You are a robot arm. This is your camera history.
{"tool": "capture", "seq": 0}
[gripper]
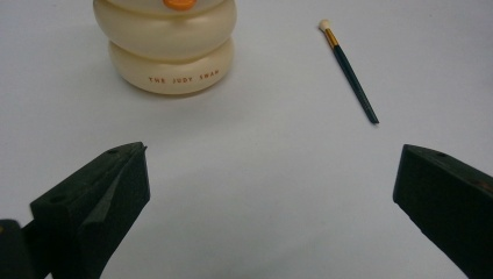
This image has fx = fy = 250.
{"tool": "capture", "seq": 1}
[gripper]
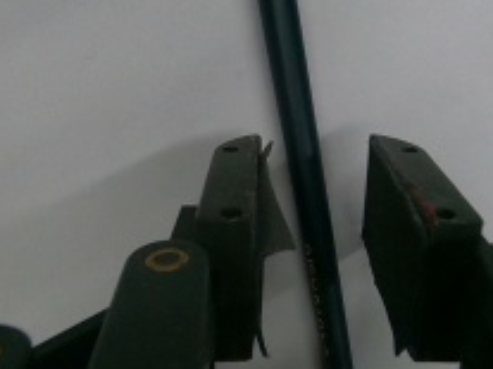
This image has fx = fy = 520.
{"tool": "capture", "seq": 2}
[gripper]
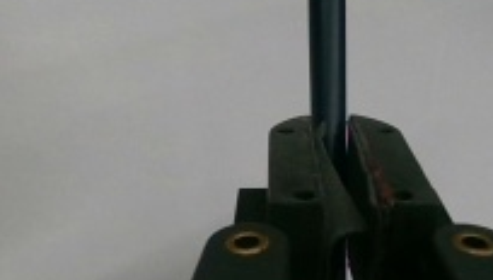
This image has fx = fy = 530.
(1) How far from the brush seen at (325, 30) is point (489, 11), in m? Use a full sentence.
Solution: The direct distance between point (489, 11) and the brush seen at (325, 30) works out to 0.258 m.
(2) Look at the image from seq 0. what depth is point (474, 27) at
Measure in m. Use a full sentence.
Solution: Relative to the camera, point (474, 27) sits at a depth of 0.355 m.
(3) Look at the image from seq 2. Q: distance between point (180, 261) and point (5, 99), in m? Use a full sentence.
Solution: Going straight from point (180, 261) to point (5, 99) covers 0.090 m.
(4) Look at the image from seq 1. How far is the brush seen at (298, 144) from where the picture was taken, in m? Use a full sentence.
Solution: The z-distance from the camera to the brush seen at (298, 144) is 0.109 m.
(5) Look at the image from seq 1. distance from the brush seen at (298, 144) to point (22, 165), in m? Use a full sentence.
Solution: The distance from the brush seen at (298, 144) to point (22, 165) is 0.058 m.
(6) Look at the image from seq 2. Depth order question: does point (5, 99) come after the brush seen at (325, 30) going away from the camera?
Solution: Yes.
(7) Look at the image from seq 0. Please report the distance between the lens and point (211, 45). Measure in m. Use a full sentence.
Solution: Seen from the camera, point (211, 45) lies at a depth of 0.181 m.
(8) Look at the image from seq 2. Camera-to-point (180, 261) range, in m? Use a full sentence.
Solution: Point (180, 261) appears at a camera distance of 0.160 m.
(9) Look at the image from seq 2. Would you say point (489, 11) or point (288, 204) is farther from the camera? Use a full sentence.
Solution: Of point (489, 11) and point (288, 204), the one with the larger depth is point (489, 11).
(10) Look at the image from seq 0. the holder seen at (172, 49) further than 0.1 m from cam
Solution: Yes.
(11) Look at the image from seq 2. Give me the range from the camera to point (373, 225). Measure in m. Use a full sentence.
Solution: Point (373, 225) appears at a camera distance of 0.077 m.
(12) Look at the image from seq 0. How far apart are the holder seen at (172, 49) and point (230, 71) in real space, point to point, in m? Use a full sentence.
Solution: The real-world distance between the holder seen at (172, 49) and point (230, 71) is approximately 0.076 m.
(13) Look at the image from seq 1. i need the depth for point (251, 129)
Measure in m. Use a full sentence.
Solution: The depth of point (251, 129) is 0.112 m.
